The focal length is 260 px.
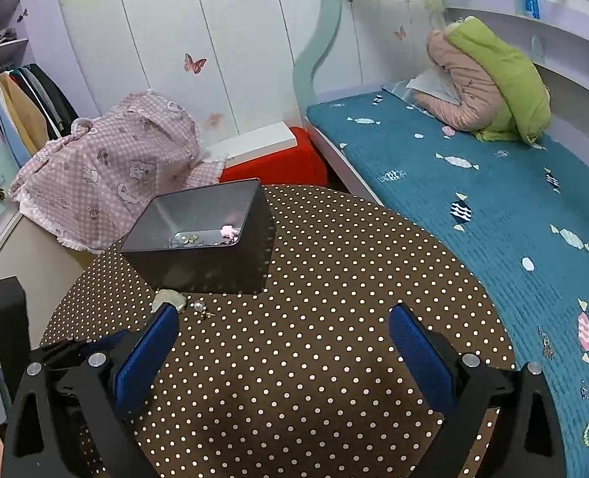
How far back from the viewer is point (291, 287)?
0.243 meters

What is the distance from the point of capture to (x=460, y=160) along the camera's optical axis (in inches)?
31.29

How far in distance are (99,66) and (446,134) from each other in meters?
1.783

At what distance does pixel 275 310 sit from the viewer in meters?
0.228

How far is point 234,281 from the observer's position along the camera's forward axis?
234mm

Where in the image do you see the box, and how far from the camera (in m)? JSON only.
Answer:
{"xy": [207, 269], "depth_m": 0.224}

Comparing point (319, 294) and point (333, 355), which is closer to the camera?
point (333, 355)

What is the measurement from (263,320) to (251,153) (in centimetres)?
112.5

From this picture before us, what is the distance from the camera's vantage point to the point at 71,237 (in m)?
0.740

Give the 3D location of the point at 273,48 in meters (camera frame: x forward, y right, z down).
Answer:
(1.130, -0.100, -1.015)

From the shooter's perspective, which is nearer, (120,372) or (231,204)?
(120,372)

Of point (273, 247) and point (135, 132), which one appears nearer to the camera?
point (273, 247)

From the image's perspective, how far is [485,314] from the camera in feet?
0.568

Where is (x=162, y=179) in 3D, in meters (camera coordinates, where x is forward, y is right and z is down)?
(0.974, -0.549, -0.248)

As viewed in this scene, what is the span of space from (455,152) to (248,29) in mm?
1158

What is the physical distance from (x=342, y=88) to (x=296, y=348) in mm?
1533

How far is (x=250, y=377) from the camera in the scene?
0.187m

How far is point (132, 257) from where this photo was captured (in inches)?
8.94
